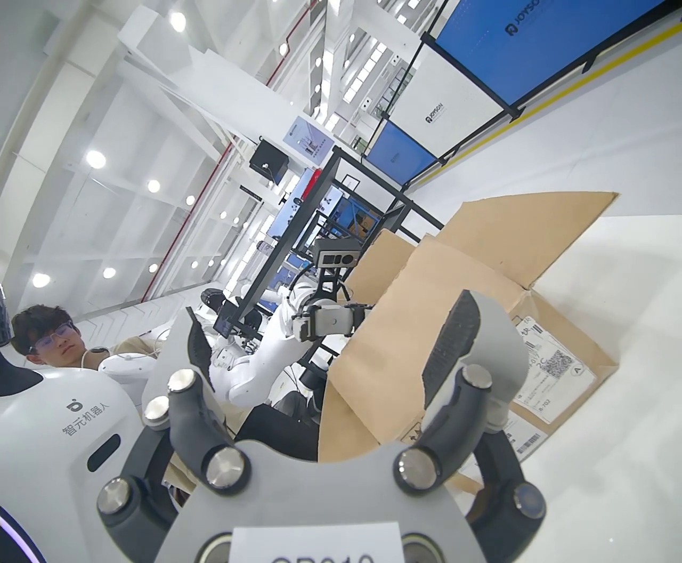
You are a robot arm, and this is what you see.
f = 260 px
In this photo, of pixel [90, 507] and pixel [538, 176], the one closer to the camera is pixel [90, 507].
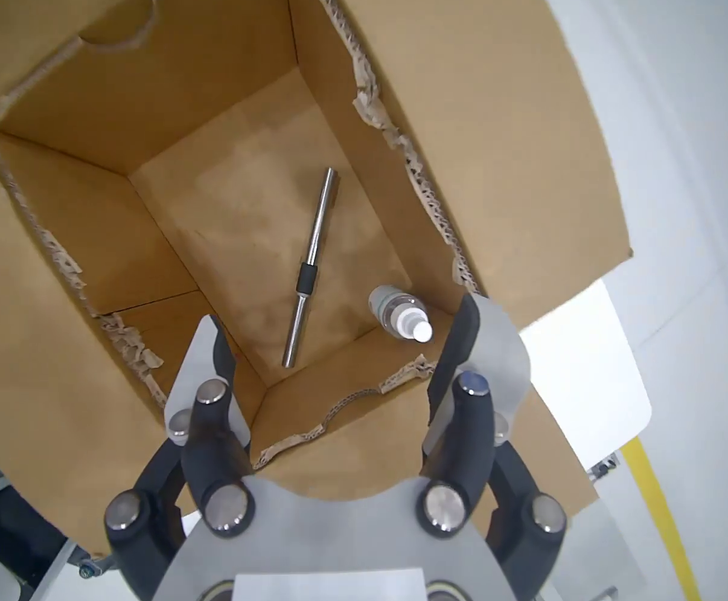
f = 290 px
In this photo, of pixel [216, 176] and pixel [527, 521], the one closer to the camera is pixel [527, 521].
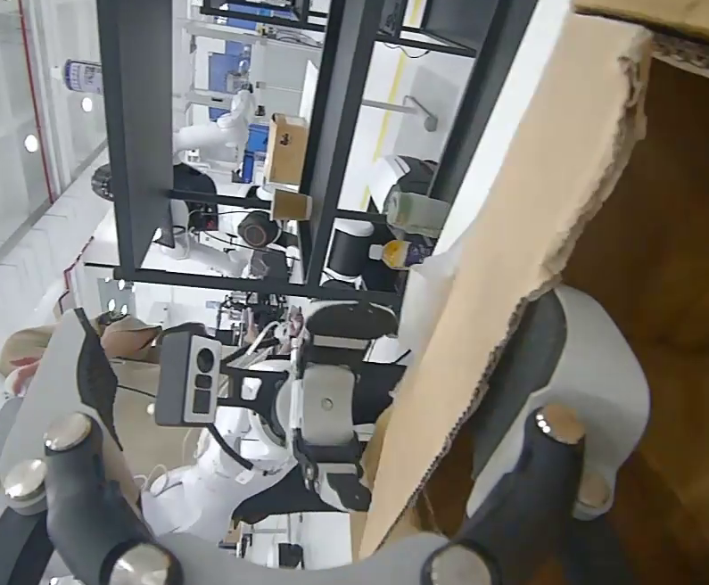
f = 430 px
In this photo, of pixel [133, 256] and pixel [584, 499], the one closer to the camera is pixel [584, 499].
